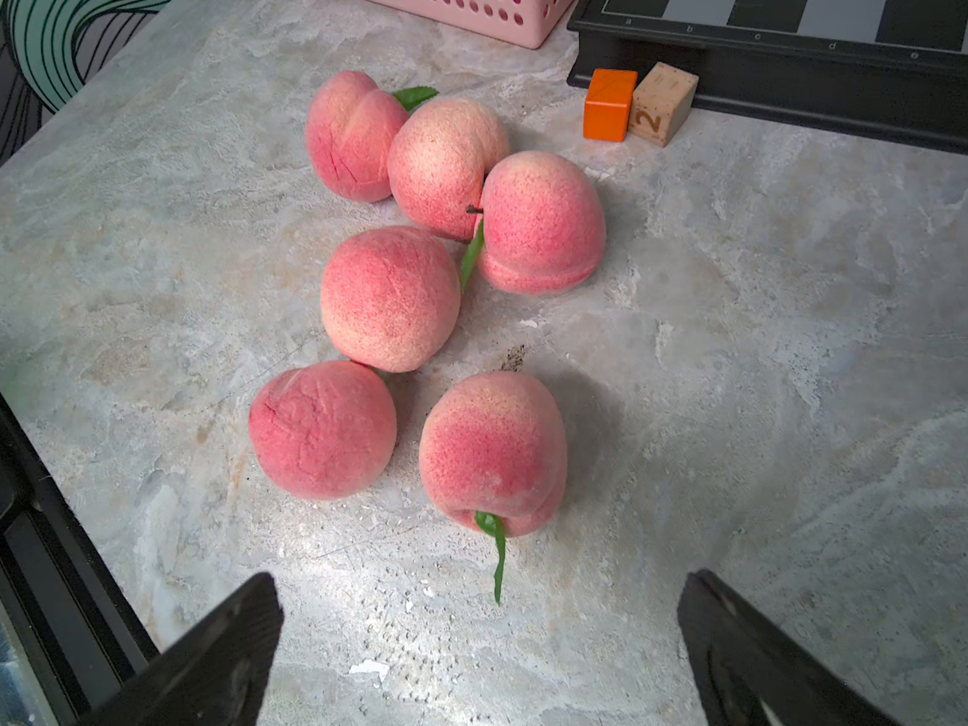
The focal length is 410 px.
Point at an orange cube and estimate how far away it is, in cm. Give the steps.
Position in the image: (610, 89)
Edge pixels: (585, 99), (630, 108)
Size in the image = √((630 − 585)² + (108 − 99)²) = 46 px
Real size ≈ 3.0 cm
Depth = focal length × real size / size in the image = 410 × 3.0 / 46 = 26.7 cm
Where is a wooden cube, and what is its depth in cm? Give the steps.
Position in the image: (663, 97)
Edge pixels: (635, 89), (687, 115)
Size in the image = √((687 − 635)² + (115 − 89)²) = 58 px
Real size ≈ 3.7 cm
Depth = focal length × real size / size in the image = 410 × 3.7 / 58 = 26.2 cm
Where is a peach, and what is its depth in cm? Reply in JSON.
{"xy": [322, 421], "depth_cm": 19.3}
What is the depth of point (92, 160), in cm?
40.9
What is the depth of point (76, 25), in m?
0.47
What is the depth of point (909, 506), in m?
0.20
